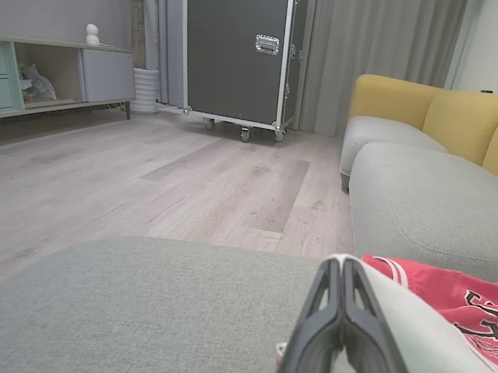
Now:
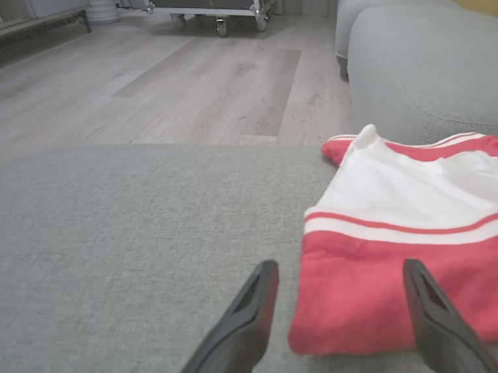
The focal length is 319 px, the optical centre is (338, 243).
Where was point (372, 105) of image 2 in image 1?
[368, 225]
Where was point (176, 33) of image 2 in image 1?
[205, 132]
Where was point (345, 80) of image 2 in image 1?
[346, 193]
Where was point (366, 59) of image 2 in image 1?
[367, 185]
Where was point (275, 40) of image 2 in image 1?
[289, 151]
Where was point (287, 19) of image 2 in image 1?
[301, 135]
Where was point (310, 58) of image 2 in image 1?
[317, 170]
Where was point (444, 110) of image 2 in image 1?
[426, 241]
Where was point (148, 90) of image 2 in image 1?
[173, 177]
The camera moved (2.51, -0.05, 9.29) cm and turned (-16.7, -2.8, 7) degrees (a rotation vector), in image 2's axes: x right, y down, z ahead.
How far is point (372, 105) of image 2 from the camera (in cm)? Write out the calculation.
Match in image 1: (368, 225)
Lens distortion: small
Corrected for the turn = (368, 225) rotated by (16.7, 2.8, -7) degrees = (378, 122)
Disparity in y = 122 - 105 = 17 px
Pixels from centre = 122 - 243 = -121 px
Depth = (focal length * move down - pixels from centre * move ahead) / disparity = (319 * (-0.05) - (-121) * 9.29) / 17 = (-15.95 - (-1124.09)) / 17 = 1108.14 / 17 = 65.2 cm
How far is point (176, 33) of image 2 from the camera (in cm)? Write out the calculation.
Match in image 1: (205, 132)
Lens distortion: too large to triangulate
Depth by eye: about 211.3 cm
